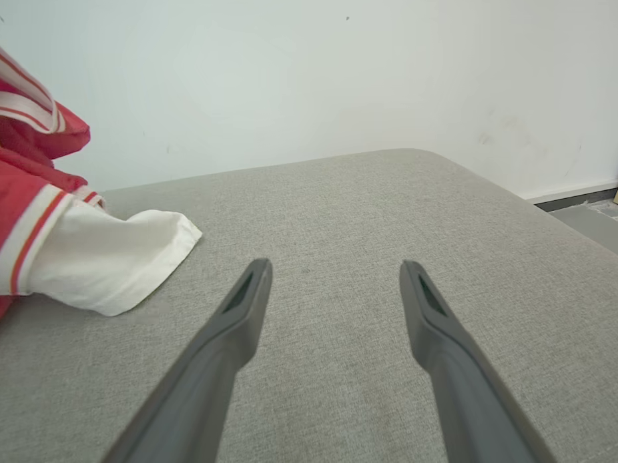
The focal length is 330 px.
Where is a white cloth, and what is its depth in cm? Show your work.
Pixel: (107, 257)
Opposite edges: (98, 312), (124, 220)
Size in the image = √((124 - 98)² + (312 - 220)²) = 96 px
True size ≈ 6.4 cm
Distance = focal length · true size / size in the image = 330 · 6.4 / 96 = 22.0 cm
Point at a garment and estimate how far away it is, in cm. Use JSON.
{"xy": [18, 235], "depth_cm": 17.6}
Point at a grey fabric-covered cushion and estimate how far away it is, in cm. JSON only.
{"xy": [608, 358], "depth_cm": 19.7}
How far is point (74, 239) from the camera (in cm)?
19.9
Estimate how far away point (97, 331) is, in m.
0.212
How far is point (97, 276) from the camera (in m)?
0.213
